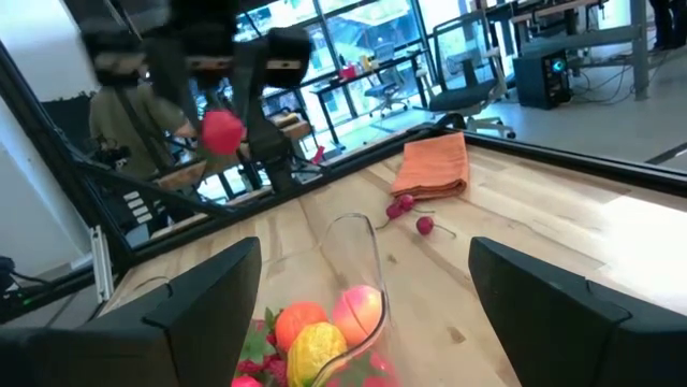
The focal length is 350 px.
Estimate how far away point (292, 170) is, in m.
0.782
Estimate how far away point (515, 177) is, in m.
0.506
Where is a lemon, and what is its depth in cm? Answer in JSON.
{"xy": [318, 345], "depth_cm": 27.1}
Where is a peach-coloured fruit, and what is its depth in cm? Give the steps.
Position in the image: (356, 313)
Opposite edges: (341, 331), (377, 289)
Span in pixels = √((377 − 341)² + (331 − 289)²) = 55 px
True span ≈ 4.9 cm
Distance from the camera = focal length × true span ÷ span in pixels = 350 × 4.9 ÷ 55 = 31.2 cm
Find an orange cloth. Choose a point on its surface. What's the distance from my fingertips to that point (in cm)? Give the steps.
Where the fingertips would meet: at (375, 251), depth ≈ 10.9 cm
Orange cloth: at (435, 168), depth ≈ 61.1 cm
Ahead = object depth − fingertip depth = 61.1 − 10.9 = 50.2 cm
Right of the fingertips ≈ 15.3 cm
Down from the fingertips ≈ -6.1 cm
Straight-line distance = √(ahead² + right² + down²) = √(50.2² + 15.3² + (-6.1)²) = 52.8 cm
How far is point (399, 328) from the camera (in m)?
0.324
